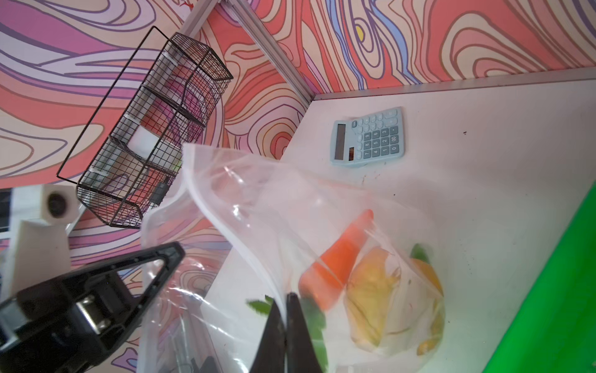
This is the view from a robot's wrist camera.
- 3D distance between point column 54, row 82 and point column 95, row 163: 15 centimeters
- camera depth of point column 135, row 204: 49 centimeters
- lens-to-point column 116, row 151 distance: 46 centimeters
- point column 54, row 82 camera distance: 41 centimeters
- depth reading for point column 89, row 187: 44 centimeters
